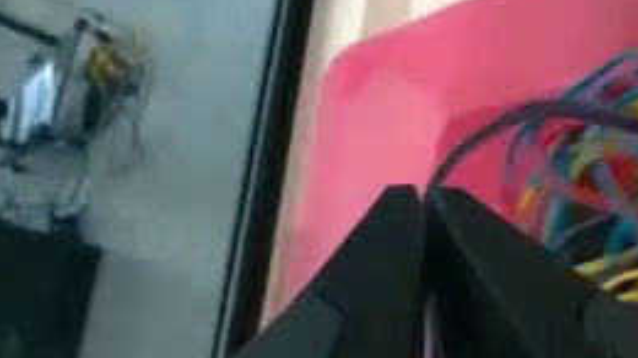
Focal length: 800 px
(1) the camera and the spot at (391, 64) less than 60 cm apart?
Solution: yes
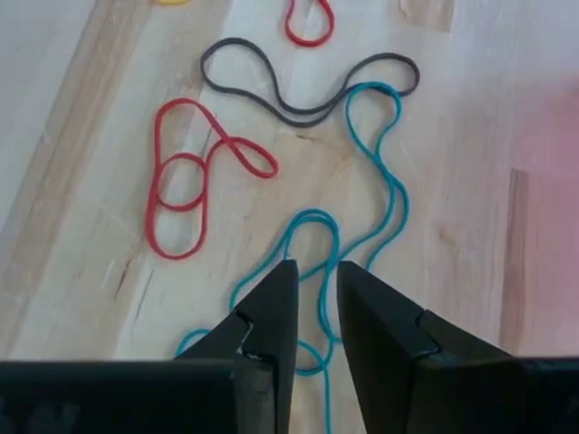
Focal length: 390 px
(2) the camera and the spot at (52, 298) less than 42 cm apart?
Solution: yes
